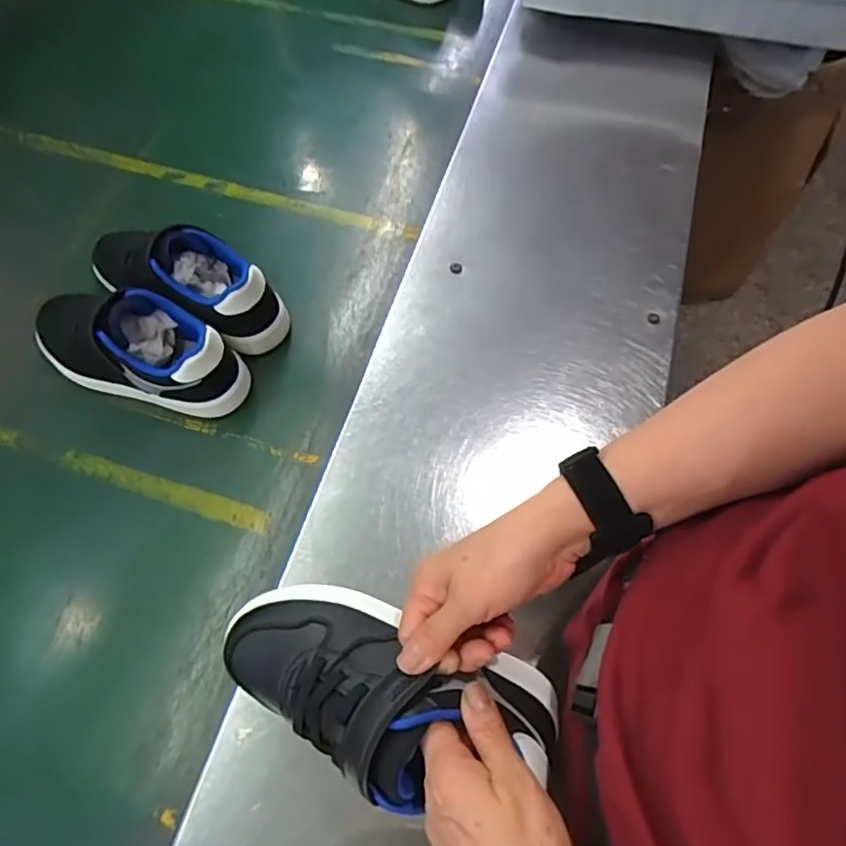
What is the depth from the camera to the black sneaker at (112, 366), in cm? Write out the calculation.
Opposite edges: (35, 318), (251, 374)
Real size across the line of sight ≈ 20.5 cm
Size in the image = √((251 - 35)² + (374 - 318)²) = 223 px
Focal length ≈ 580 px
Depth = focal length × real size / size in the image = 580 × 20.5 / 223 = 53.3 cm
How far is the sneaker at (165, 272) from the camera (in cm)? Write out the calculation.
Opposite edges: (98, 238), (290, 330)
Real size across the line of sight ≈ 20.4 cm
Size in the image = √((290 - 98)² + (330 - 238)²) = 213 px
Depth = focal length × real size / size in the image = 580 × 20.4 / 213 = 55.5 cm
